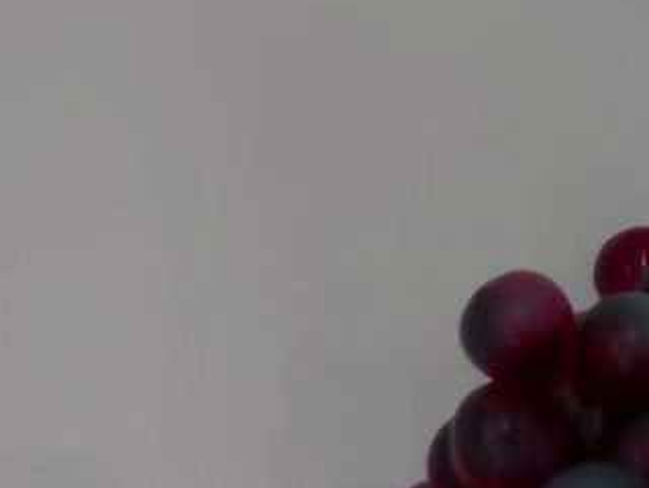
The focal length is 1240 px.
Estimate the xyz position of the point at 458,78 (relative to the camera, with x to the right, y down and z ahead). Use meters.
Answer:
(0.035, -0.043, 0.319)

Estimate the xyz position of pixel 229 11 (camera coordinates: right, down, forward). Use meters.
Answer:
(-0.027, -0.066, 0.354)

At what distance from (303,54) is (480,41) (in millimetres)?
49

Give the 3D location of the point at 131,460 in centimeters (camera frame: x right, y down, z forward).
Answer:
(-4.3, 4.8, 27.9)

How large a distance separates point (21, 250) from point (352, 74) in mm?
97

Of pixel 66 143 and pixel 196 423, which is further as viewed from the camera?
pixel 66 143

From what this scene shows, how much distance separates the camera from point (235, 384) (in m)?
0.28

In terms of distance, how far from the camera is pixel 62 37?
0.36 m

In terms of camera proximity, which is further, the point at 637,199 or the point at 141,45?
the point at 141,45

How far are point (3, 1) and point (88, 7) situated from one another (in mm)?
30

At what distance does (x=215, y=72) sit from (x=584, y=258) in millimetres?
120

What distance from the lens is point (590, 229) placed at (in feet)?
0.93

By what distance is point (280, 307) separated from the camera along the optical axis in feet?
0.96

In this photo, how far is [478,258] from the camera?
286mm

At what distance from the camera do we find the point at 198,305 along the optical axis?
29.8 centimetres

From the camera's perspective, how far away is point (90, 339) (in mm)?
300

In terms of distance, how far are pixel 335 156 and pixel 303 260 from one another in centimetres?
3.2

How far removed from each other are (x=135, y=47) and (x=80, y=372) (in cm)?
10.4

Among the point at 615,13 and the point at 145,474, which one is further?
the point at 615,13

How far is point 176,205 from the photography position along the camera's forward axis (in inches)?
12.52

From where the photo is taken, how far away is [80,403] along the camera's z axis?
291 millimetres
